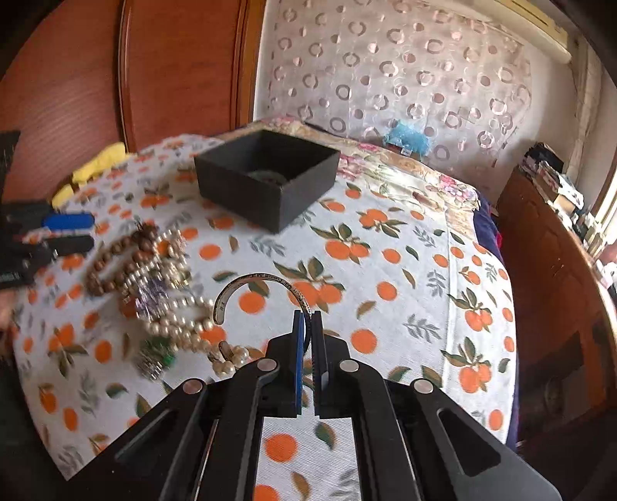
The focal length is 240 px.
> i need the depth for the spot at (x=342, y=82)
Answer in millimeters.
The camera is 1566 millimeters from the spot at (x=342, y=82).
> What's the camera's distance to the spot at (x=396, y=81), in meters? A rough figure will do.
The camera is 1.39 meters from the spot at (x=396, y=81).
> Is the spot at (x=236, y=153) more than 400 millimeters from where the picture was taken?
nope
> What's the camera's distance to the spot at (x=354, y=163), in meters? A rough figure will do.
I'd estimate 1.09 meters.
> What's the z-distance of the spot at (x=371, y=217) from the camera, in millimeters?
About 281 millimeters from the camera.
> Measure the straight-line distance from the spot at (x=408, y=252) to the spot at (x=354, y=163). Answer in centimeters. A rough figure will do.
Estimated: 97 centimeters.
